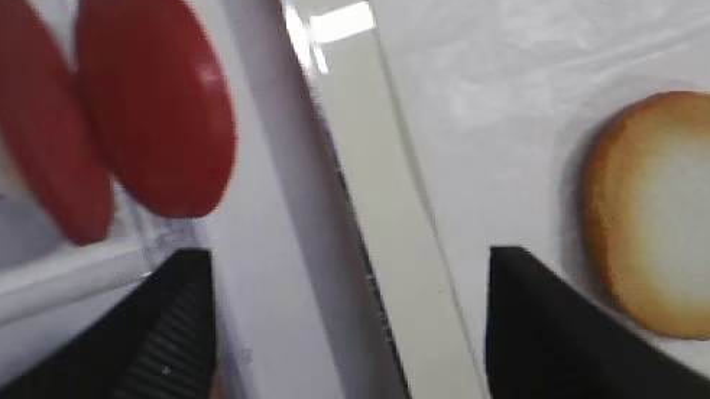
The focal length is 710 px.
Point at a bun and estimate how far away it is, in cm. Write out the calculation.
Location: (694, 181)
Edge pixels: (694, 93), (694, 337)
Span in the image = 337 - 93 = 244 px
True span ≈ 9.3 cm
Depth = focal length · true span / span in the image = 710 · 9.3 / 244 = 27.1 cm
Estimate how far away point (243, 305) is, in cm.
27.3
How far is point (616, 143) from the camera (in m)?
0.270
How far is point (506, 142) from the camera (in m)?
0.281
